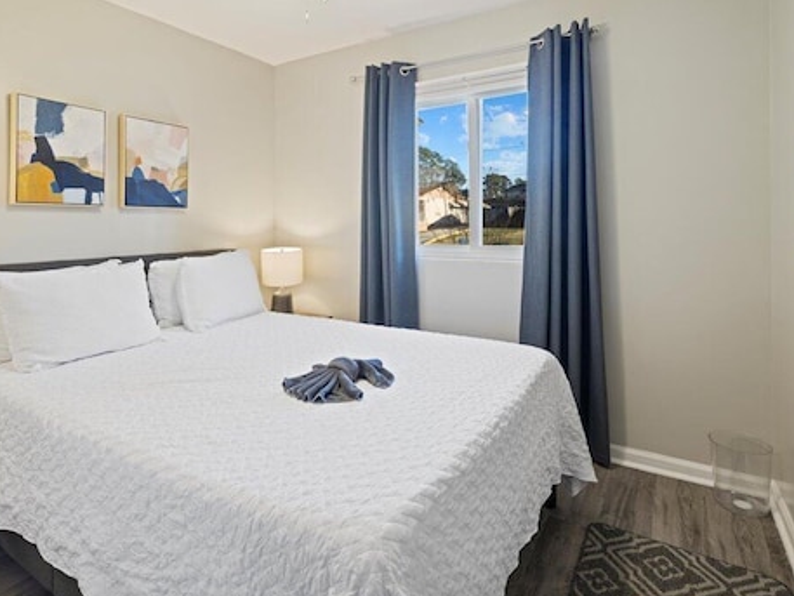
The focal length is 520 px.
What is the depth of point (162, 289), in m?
2.94
